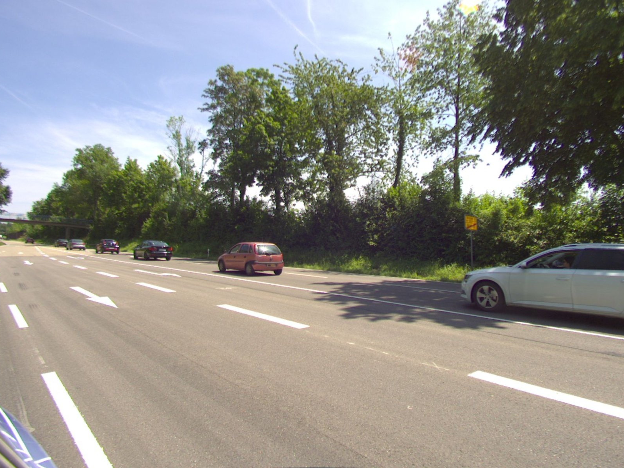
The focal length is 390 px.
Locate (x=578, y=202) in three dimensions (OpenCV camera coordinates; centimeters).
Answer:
(1441, -164, 2078)

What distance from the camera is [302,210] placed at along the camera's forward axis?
111ft

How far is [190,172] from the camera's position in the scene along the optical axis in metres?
49.0

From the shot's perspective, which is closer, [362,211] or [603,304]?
[603,304]

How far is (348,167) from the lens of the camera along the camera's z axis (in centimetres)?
3163

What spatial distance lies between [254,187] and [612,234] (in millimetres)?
26372

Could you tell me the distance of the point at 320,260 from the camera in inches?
1098

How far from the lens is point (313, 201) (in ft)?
106

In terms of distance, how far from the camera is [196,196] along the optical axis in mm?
46085

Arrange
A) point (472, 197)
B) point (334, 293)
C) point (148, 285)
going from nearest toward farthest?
point (334, 293)
point (148, 285)
point (472, 197)

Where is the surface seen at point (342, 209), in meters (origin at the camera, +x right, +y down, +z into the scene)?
(2.28, -1.79, 29.04)

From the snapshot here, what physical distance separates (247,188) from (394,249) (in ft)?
57.7

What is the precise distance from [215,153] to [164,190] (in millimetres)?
27105

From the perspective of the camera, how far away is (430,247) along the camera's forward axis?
74.5ft

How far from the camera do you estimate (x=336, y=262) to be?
26.4 meters

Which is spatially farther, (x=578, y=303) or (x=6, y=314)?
(x=6, y=314)

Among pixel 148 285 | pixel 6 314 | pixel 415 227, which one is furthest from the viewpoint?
pixel 415 227

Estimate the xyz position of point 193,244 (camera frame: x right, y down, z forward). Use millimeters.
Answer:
(-13585, 1215, 44843)

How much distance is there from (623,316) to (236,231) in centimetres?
3452

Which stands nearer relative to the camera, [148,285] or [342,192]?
[148,285]

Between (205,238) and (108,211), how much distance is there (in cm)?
4262

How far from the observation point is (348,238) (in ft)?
91.3

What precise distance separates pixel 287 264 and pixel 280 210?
65.2ft
